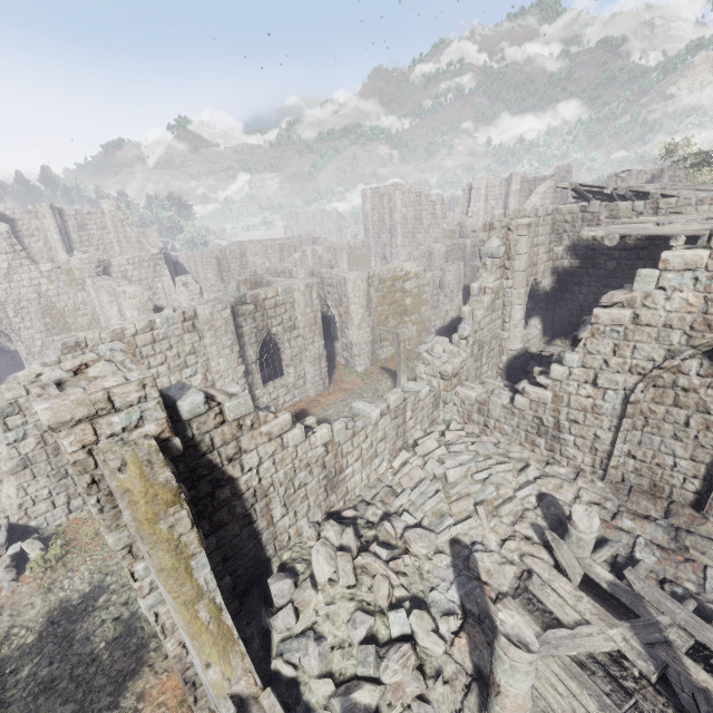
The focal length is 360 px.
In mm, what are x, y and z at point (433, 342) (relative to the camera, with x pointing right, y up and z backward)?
(2835, 510, -13055)

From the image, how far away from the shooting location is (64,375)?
5285 millimetres

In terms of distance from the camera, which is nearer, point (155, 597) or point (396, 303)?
point (155, 597)

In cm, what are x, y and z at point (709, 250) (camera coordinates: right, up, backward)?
(698, 211, -705)

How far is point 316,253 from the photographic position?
39.5 m

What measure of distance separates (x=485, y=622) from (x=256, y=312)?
14294 millimetres

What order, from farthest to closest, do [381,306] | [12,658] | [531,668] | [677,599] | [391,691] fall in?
[381,306] > [12,658] > [677,599] > [391,691] > [531,668]

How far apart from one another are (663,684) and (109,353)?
1014 centimetres

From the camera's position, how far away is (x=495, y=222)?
44.4 feet

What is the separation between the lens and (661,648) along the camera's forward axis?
5992mm

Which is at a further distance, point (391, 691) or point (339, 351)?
point (339, 351)

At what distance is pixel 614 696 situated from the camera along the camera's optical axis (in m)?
5.58

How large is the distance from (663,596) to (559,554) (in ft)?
5.62

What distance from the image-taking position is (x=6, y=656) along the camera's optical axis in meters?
8.80

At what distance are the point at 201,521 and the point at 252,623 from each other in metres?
2.61

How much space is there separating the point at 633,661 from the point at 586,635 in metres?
0.66

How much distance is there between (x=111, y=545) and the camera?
5.34 m

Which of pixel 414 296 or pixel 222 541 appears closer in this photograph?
pixel 222 541

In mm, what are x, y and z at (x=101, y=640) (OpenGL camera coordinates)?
(-6354, -7077, -8898)

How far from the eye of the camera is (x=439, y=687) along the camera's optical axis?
5930 millimetres

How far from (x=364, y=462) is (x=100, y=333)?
10.3m

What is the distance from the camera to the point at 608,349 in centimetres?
877

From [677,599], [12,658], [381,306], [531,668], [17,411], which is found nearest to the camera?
[531,668]
